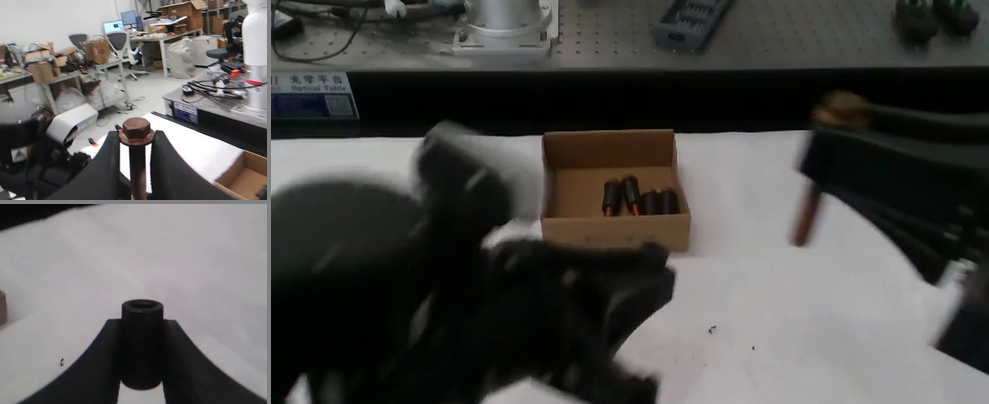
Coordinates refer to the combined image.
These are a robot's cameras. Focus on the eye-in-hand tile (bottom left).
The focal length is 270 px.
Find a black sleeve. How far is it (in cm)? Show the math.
Pixel: (142, 341)
Edge pixels: (141, 299), (141, 390)
Size in pixels = 390 - 299 = 91 px
True size ~ 3.6 cm
Depth = focal length * true size / size in pixels = 270 * 3.6 / 91 = 10.7 cm
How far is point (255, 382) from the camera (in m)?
0.391
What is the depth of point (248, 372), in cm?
40.2
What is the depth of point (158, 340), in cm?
10.9
